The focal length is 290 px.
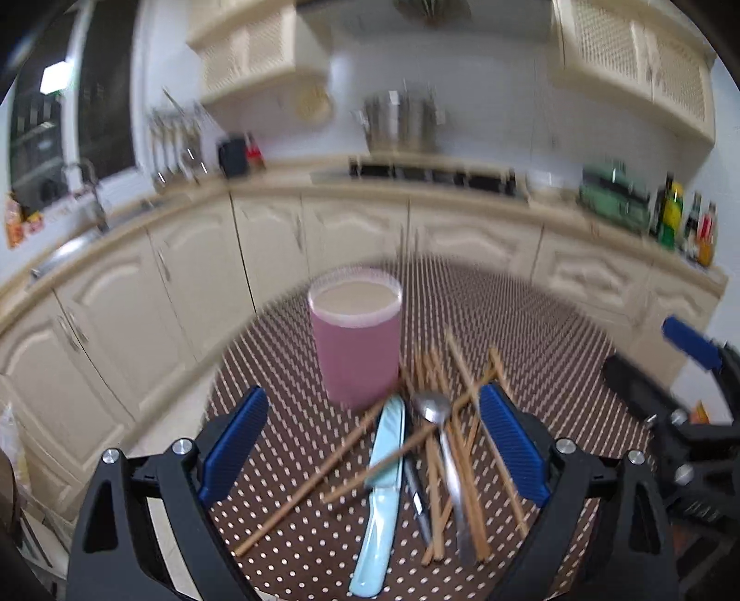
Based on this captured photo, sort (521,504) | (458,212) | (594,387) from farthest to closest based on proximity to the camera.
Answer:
(458,212)
(594,387)
(521,504)

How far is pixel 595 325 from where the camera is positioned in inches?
13.88

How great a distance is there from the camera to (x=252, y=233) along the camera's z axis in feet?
3.600

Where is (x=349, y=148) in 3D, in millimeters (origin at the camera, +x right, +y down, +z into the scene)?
(-116, -814, 1287)

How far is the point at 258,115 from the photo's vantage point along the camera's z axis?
52.73 inches

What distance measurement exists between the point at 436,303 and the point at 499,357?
0.129 metres

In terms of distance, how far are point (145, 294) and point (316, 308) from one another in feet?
3.098

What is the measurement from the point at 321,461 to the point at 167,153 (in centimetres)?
167.2

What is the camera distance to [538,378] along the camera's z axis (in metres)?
0.276

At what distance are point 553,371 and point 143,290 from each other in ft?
3.712

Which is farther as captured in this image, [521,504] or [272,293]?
[272,293]

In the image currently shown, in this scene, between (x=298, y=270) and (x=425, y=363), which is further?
(x=298, y=270)

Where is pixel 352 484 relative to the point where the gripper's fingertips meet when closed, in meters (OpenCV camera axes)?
(-0.014, 0.094, 0.050)

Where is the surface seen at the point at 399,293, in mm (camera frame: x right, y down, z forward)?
(22, -12, 228)

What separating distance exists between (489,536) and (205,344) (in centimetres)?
126.0

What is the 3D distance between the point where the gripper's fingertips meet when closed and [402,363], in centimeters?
17.8

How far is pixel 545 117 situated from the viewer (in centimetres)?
83.2

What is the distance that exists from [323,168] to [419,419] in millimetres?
1162

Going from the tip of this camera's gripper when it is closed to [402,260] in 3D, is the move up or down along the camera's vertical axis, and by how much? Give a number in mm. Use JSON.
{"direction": "up", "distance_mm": 123}

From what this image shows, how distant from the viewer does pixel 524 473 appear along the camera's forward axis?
70mm

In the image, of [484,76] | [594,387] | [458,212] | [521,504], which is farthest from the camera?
[484,76]

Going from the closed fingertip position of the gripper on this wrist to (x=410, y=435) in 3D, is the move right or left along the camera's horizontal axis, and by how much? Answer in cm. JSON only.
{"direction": "right", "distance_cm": 3.3}

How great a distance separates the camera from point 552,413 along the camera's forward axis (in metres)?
0.233

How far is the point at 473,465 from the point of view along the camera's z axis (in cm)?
19.9

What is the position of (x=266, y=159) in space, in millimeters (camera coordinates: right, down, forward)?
(-655, -919, 1503)

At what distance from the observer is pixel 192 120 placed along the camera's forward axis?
1113 mm

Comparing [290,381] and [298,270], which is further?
[298,270]
